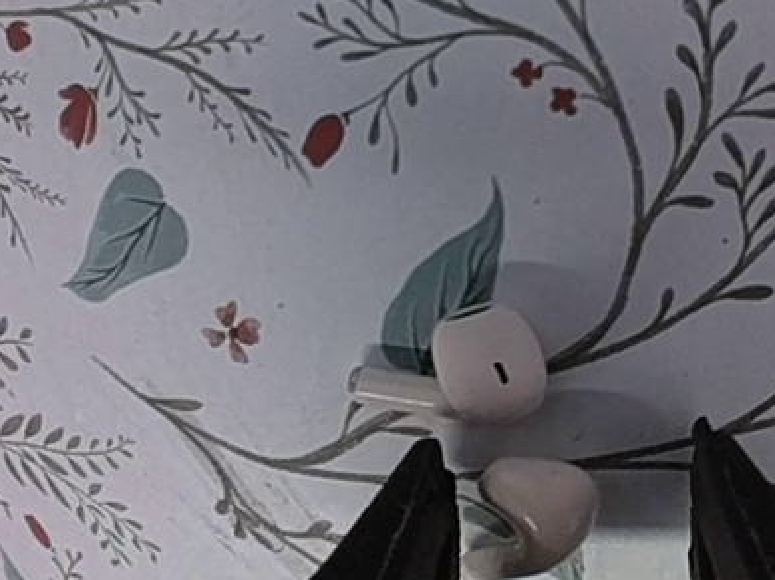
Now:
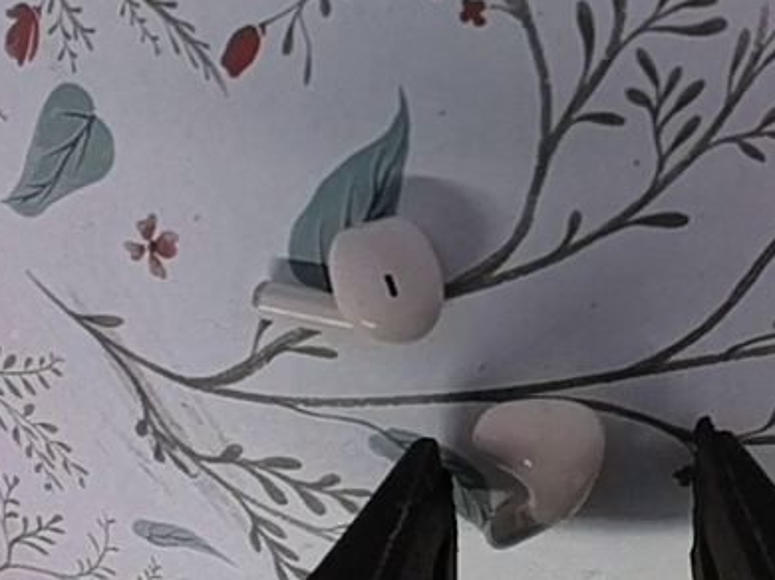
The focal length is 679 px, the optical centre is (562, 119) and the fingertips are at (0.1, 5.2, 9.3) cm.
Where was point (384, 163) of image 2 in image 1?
[478, 251]
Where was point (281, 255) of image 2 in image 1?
[373, 341]
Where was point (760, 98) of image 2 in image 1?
out of view
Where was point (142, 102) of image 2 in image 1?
[216, 189]
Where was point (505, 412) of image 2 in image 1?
[600, 478]
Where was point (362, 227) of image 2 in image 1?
[464, 315]
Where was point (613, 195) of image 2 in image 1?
[703, 272]
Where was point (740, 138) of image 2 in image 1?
out of view
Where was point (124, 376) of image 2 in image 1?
[202, 457]
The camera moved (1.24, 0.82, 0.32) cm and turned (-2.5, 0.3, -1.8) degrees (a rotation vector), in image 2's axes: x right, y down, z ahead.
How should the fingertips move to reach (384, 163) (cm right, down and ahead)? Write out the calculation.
In image 1: (478, 251)
Lens distortion: small
Corrected for the turn = (478, 251) rotated by (2.5, -0.3, 1.8) degrees = (471, 218)
Parallax in x = 471 - 384 = 87 px
Pixels from centre = 471 - 562 = -91 px
Depth = (focal length · move right - pixels from centre · move ahead) / parallax = (679 · 1.24 - (-91) · 0.32) / 87 = (841.96 - (-29.12)) / 87 = 871.08 / 87 = 10.0 cm
Right of the camera = (x - centre x) · depth / focal length = (384 - 562) · 10.0 / 679 = -2.6 cm
Down from the camera = (y - centre y) · depth / focal length = (163 - 119) · 10.0 / 679 = 0.6 cm
From the fingertips = (right, down, depth) - fingertips = (-2.6, 0.6, 10.0) - (0.1, 5.2, 9.3) = (-2.7, -4.6, 0.7) cm
Between the fingers? no
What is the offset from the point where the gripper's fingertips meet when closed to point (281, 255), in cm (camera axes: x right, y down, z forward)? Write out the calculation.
In image 1: (373, 341)
Lens distortion: too large to triangulate
Depth by eye ≈ 9.7 cm
Right of the camera ≈ -4.3 cm
Down from the camera ≈ 2.1 cm
From the fingertips = (right, down, depth) - fingertips = (-4.3, 2.1, 9.7) - (0.1, 5.2, 9.3) = (-4.4, -3.1, 0.4) cm
Between the fingers? no
